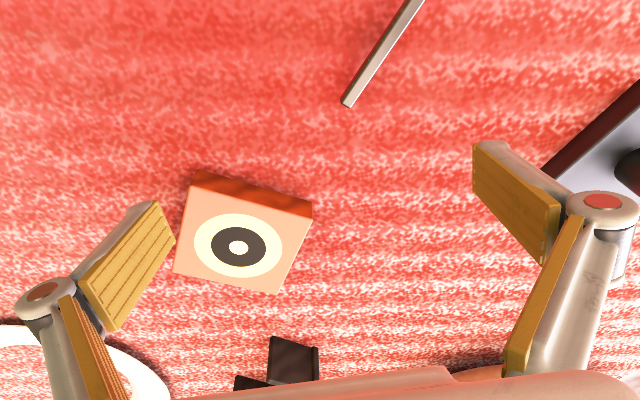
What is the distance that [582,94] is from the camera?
0.796ft

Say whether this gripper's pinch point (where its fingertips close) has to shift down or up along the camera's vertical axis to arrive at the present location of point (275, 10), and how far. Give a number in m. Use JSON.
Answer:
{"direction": "up", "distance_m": 0.104}

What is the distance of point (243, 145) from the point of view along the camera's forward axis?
0.26 metres

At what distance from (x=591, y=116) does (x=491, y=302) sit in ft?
0.65

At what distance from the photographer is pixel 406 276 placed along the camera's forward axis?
341 millimetres

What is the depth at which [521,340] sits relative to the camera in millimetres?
72

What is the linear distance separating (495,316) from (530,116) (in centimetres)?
22.4

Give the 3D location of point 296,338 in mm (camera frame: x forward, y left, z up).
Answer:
(393, 25, -148)

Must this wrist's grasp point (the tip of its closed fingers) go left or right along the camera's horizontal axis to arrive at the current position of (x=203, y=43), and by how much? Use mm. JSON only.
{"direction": "left", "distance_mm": 66}

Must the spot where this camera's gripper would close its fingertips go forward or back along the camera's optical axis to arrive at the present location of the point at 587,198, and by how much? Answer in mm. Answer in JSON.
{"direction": "back", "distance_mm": 66}

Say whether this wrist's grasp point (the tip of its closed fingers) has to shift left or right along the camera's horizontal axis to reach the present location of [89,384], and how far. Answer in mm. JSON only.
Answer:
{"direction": "left", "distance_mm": 49}

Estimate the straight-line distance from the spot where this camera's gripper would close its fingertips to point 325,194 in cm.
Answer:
11.1

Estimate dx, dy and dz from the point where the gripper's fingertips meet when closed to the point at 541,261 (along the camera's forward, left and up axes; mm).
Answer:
(-53, -74, -22)

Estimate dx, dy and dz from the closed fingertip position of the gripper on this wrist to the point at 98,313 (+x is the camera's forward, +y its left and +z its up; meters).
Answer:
(-0.044, 0.075, -0.042)

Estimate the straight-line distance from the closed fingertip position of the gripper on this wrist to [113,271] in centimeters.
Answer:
8.7

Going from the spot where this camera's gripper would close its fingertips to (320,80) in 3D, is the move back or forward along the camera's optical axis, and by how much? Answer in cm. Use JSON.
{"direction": "forward", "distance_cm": 5.9}

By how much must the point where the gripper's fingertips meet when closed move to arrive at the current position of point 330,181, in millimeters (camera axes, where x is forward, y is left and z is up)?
(104, -10, 11)

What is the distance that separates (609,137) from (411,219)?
142mm

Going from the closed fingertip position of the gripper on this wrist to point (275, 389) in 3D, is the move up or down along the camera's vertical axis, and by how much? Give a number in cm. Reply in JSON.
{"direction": "down", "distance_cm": 3.3}

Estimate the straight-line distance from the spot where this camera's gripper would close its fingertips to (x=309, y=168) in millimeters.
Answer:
99
